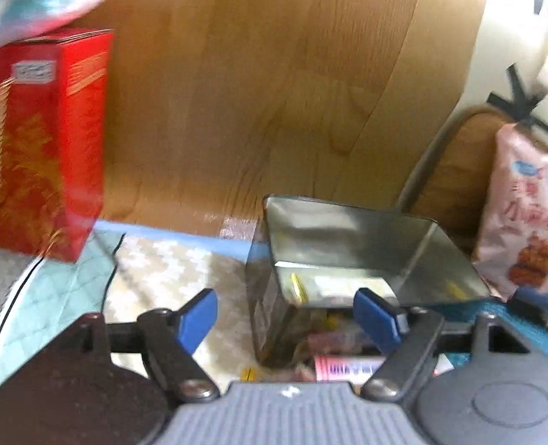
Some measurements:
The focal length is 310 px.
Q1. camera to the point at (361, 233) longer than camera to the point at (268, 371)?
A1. yes

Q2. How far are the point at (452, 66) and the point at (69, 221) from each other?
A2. around 40.0 cm

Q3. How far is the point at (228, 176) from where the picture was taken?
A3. around 34.3 cm

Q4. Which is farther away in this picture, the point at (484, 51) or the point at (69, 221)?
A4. the point at (484, 51)

